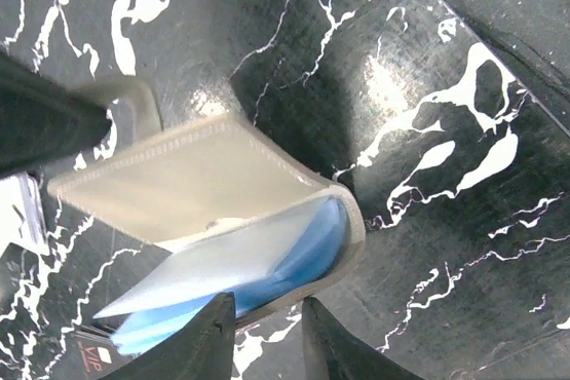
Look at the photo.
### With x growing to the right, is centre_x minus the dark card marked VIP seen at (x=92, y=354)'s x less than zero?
no

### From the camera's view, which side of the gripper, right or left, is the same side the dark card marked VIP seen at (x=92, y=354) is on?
left

